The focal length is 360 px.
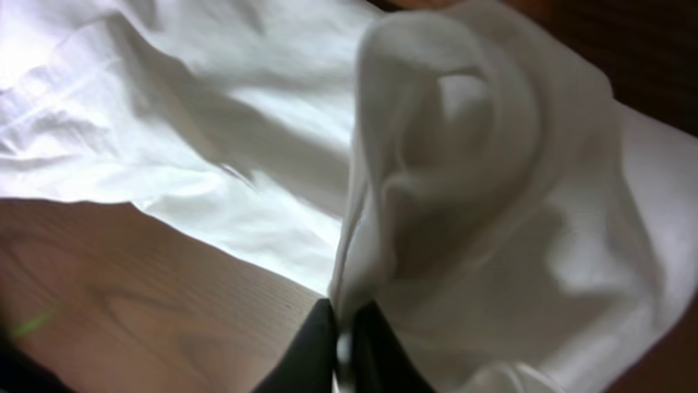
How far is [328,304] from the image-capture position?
0.09 metres

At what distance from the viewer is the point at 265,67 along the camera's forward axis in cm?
19.7

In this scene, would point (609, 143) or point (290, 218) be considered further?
point (290, 218)

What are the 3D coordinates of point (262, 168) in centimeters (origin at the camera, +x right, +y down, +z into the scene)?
(-5.1, -1.6, 21.8)

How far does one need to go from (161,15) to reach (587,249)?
0.886 feet

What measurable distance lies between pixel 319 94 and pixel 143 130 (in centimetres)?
11.6

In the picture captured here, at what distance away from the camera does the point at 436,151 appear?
7.10 inches

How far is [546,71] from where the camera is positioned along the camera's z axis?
0.525 feet

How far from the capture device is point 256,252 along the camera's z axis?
242 mm

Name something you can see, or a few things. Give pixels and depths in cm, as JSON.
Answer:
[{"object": "white cloth", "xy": [458, 187], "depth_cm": 18.6}]

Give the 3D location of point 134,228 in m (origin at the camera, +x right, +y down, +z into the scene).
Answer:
(-0.168, 0.027, 0.279)

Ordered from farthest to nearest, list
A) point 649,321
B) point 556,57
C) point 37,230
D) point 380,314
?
point 37,230
point 649,321
point 556,57
point 380,314

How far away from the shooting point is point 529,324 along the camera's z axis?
0.664 feet

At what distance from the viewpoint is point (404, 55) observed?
17.1 cm

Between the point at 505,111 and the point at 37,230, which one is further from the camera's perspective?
the point at 37,230

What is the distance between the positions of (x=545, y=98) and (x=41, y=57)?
322 millimetres

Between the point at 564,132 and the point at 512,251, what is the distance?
6.9cm

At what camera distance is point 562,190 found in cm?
17.9
